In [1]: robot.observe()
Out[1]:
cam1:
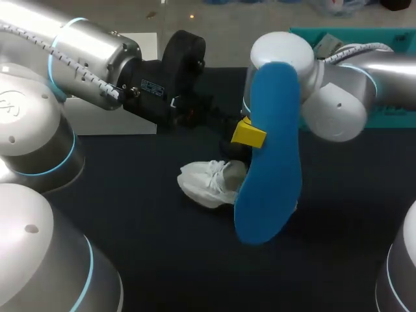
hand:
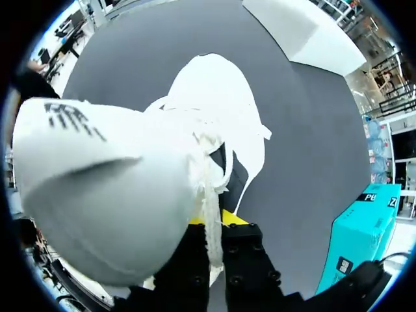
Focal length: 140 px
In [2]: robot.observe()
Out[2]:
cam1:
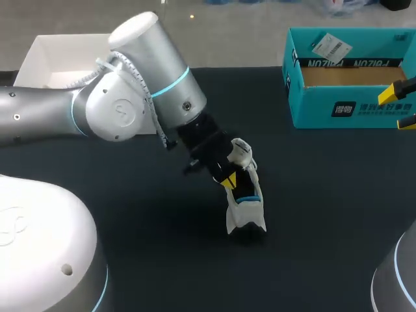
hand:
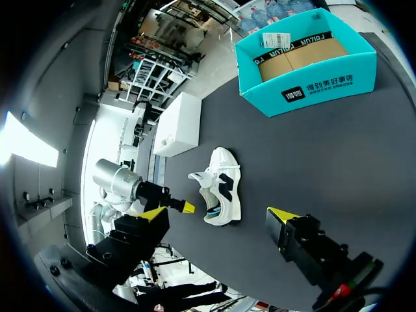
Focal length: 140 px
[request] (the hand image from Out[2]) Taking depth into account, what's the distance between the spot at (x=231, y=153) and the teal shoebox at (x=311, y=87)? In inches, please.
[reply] 14.8 inches
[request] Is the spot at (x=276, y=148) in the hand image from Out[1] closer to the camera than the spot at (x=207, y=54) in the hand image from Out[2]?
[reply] yes
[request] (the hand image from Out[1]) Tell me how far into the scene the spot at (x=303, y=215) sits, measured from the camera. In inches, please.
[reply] 8.4 inches
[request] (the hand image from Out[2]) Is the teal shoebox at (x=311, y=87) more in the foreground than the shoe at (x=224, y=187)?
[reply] yes
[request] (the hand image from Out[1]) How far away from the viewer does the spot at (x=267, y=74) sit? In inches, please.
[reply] 8.8 inches
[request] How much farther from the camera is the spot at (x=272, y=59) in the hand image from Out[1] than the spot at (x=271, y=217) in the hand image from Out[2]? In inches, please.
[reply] 5.3 inches
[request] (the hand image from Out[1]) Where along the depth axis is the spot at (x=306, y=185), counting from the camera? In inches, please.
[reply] 8.5 inches
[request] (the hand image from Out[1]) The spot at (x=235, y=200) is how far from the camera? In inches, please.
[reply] 8.0 inches
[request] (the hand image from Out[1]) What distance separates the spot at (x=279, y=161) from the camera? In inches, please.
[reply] 8.4 inches
